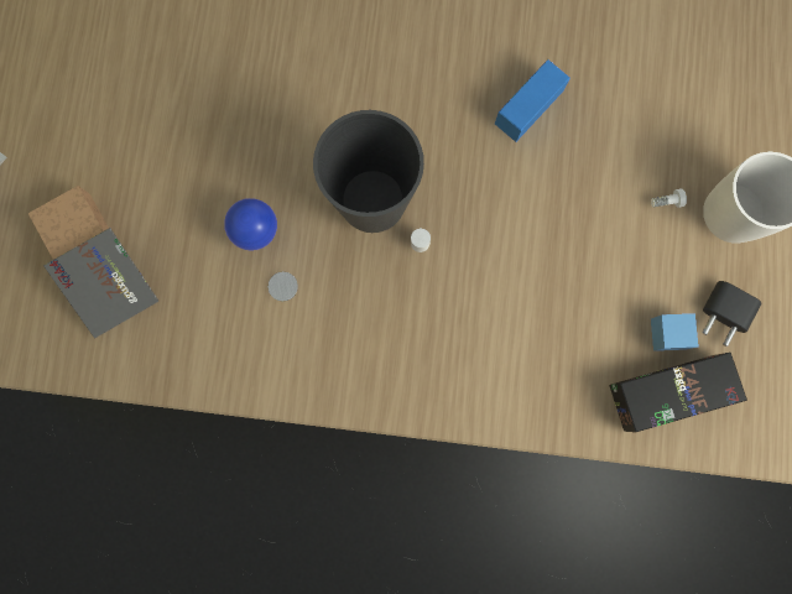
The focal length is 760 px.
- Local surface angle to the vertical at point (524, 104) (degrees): 90
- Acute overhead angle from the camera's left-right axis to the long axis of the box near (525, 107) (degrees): 48
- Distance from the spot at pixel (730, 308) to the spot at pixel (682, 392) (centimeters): 9
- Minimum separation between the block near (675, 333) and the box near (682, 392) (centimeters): 1
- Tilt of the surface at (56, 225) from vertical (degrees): 90
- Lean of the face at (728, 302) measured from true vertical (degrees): 89
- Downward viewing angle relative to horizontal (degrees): 81
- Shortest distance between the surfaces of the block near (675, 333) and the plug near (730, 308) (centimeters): 1
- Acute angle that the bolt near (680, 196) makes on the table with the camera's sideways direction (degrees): 10
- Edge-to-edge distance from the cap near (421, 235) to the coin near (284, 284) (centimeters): 10
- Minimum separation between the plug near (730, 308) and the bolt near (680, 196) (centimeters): 7
